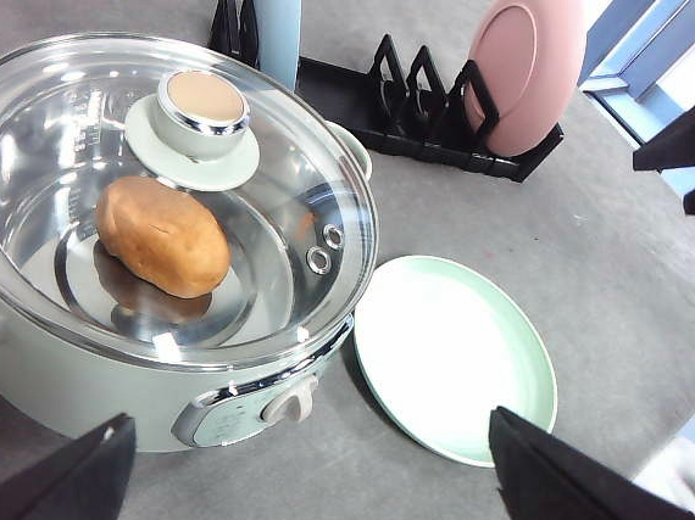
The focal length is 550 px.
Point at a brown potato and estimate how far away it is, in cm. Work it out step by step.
Location: (162, 235)
Edge pixels: (100, 199), (227, 271)
Apparent span = √((227 - 100)² + (271 - 199)²) = 146 px
Actual span ≈ 9.0 cm
Distance from the camera = focal length · actual span / apparent span = 550 · 9.0 / 146 = 33.9 cm
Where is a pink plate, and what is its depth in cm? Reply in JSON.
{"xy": [522, 68], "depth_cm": 59.9}
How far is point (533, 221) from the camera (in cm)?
69.0
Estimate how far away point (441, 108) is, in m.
0.65
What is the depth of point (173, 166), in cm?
28.1
